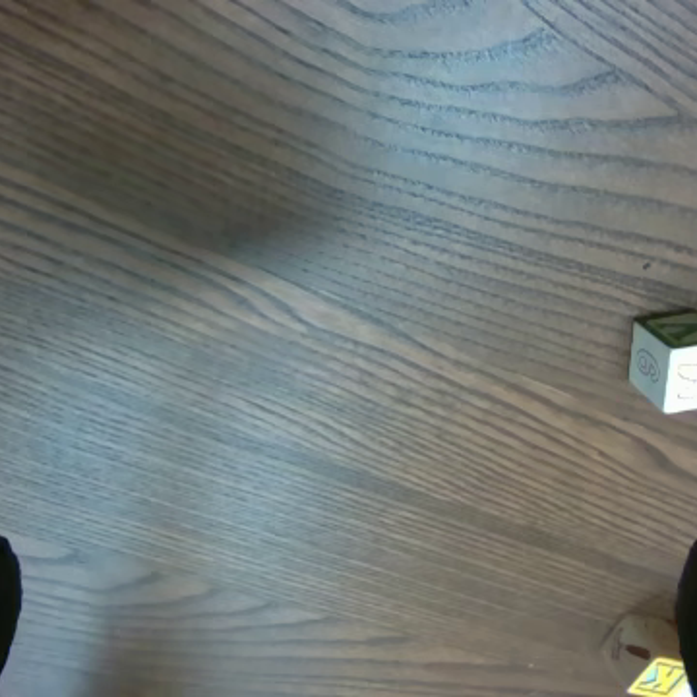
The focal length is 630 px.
If we only count the gripper's forward direction, how far is the block near (688, 349) from the fingertips? (Unit: centimetres) -> 14.9
What's the left-right separation from the fingertips to the block near (688, 349)? (Unit: centimetres) Count left as positive. -> -13.7
